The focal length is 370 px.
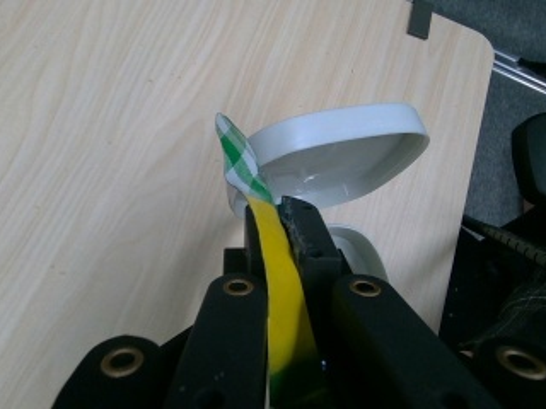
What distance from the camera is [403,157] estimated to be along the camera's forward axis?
152 millimetres

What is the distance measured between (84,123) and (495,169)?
1.216 m

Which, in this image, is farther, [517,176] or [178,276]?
[517,176]

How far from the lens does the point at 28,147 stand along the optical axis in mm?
270

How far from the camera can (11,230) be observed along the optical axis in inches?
9.91

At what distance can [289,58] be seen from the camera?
1.114ft

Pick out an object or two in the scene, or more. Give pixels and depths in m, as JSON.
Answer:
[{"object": "counter", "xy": [55, 171], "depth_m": 0.270}, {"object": "yellow snack bag", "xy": [282, 288], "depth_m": 0.079}, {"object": "white bowl", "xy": [336, 154], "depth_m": 0.150}]

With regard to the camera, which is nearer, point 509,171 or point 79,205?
point 79,205

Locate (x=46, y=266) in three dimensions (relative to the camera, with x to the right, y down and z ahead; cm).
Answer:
(-16.0, 4.4, 25.1)

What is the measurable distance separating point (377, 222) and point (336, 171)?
0.159 m

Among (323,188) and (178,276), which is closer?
(323,188)

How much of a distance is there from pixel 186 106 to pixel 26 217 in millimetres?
150

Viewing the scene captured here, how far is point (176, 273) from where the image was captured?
10.55 inches

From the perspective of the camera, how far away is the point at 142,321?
0.254m

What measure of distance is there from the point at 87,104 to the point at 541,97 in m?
1.456

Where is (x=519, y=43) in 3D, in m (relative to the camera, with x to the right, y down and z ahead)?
(0.846, -0.556, 1.333)

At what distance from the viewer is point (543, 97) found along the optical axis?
1282 millimetres

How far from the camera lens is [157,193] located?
28.1 centimetres
